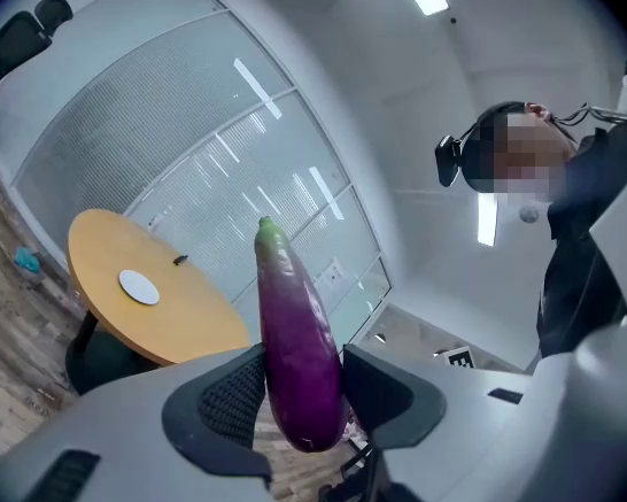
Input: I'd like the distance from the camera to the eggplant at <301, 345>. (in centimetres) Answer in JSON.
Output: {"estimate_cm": 9.1}
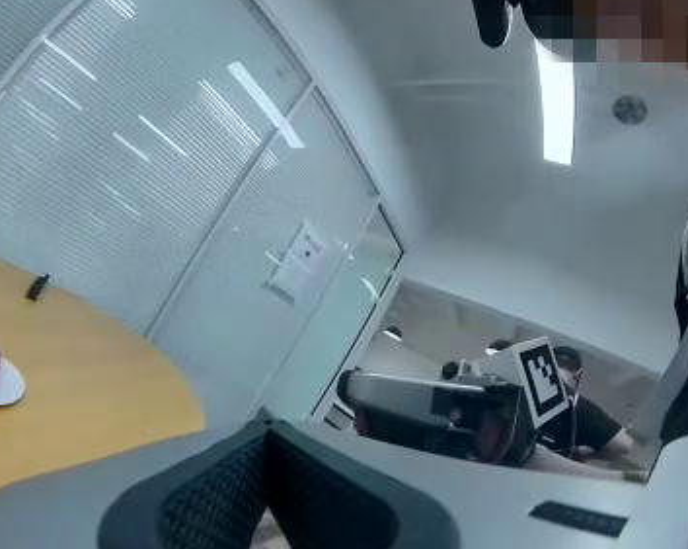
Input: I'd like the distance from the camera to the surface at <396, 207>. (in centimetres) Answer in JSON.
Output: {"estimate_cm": 270.1}
